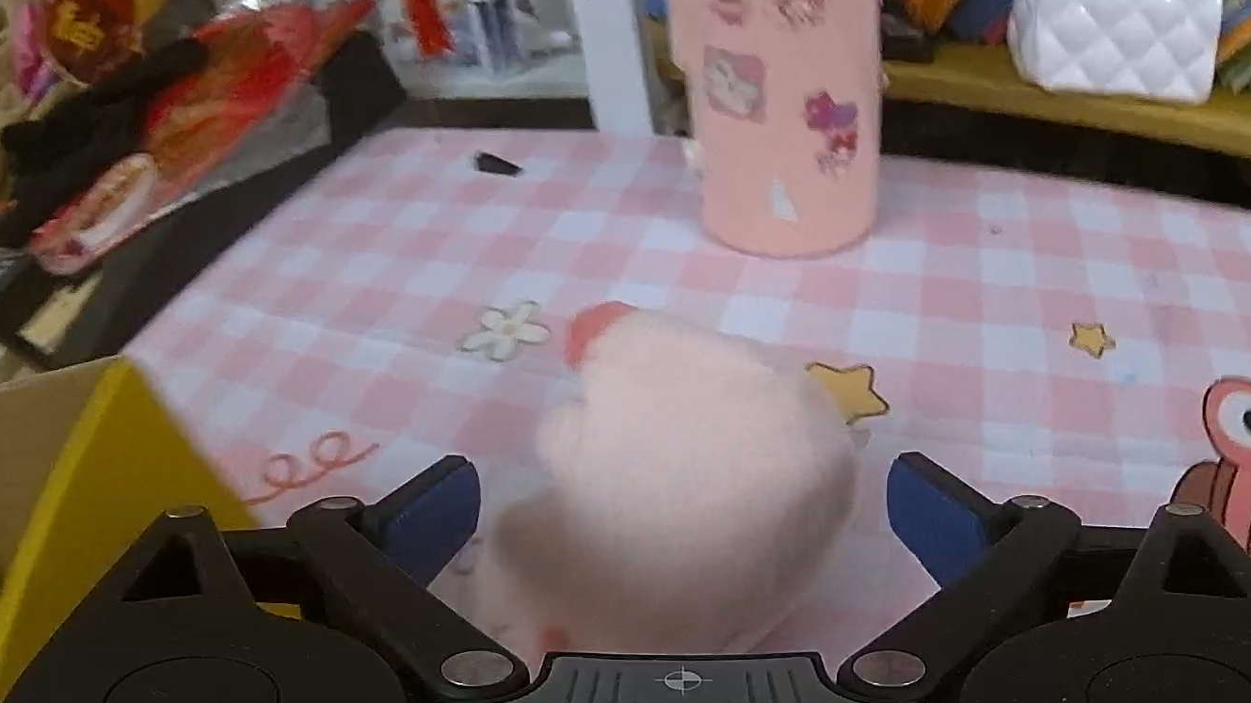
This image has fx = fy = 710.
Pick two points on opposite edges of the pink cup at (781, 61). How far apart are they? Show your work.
Real size ≈ 8.2 cm
Opposite edges: (680, 69), (880, 55)
Size in the image = √((880 − 680)² + (69 − 55)²) = 200 px
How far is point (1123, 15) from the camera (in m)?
0.298
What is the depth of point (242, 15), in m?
0.530
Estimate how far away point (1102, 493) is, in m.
0.196
